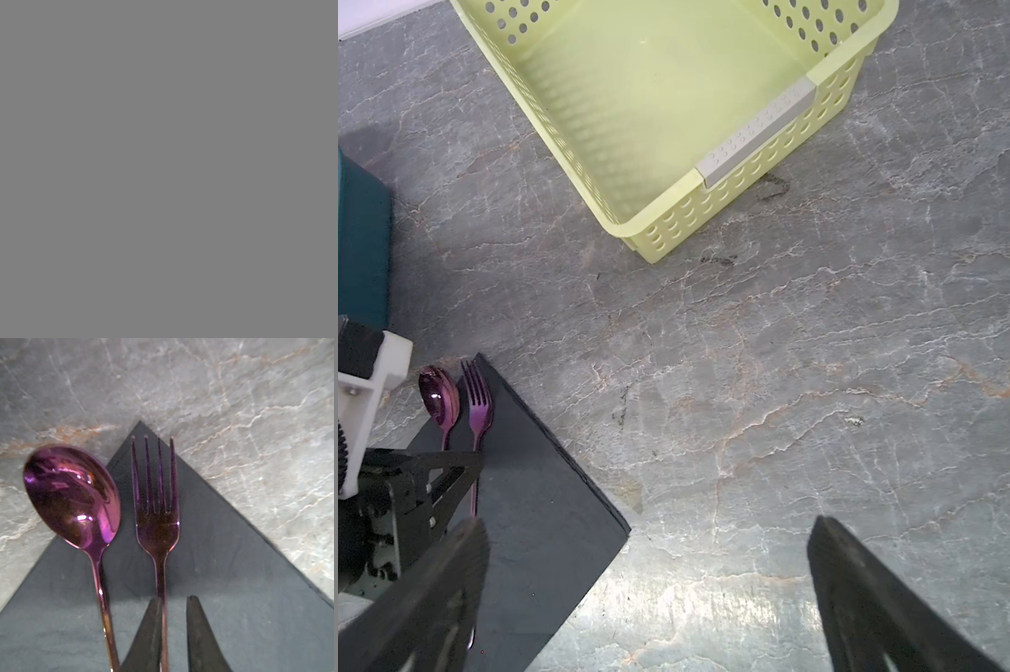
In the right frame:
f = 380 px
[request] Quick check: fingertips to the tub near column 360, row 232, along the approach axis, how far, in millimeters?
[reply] approximately 300 mm
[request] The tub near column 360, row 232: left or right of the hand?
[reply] left
